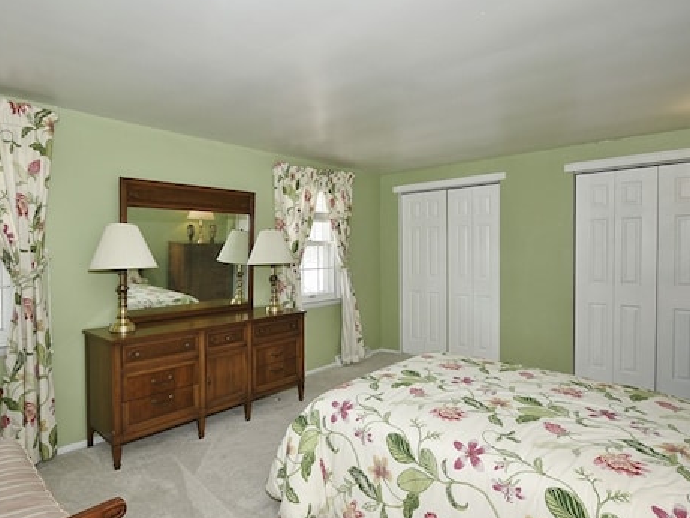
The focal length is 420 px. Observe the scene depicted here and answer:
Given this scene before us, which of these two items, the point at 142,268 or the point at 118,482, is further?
the point at 142,268

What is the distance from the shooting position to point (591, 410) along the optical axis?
6.56 feet

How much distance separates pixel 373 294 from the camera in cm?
545

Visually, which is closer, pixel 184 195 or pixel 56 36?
pixel 56 36

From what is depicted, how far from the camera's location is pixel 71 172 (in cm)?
278

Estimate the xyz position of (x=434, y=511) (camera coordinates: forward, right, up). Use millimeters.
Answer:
(1676, 348, -997)

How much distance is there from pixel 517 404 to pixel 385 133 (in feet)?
7.58

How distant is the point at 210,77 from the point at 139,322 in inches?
74.5

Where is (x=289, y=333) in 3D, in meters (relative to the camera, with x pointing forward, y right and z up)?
(3.74, -0.51, -0.67)

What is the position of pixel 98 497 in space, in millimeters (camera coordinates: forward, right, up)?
(2249, -1388, -1336)

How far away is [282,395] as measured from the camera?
3.94m

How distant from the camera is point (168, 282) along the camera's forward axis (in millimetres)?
3291

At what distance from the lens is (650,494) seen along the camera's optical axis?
1.36 meters

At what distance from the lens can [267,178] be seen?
4.08m

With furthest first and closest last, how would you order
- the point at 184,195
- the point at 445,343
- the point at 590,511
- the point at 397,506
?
the point at 445,343 → the point at 184,195 → the point at 397,506 → the point at 590,511

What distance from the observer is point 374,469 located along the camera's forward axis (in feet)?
6.11

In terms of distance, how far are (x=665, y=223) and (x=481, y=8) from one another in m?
3.07

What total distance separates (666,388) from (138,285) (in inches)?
176

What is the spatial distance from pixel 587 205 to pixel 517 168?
745mm

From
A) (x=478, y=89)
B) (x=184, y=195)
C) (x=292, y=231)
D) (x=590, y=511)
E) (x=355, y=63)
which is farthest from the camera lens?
(x=292, y=231)

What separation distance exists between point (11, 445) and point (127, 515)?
68cm

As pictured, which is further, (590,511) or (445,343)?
(445,343)

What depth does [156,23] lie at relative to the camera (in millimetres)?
1697
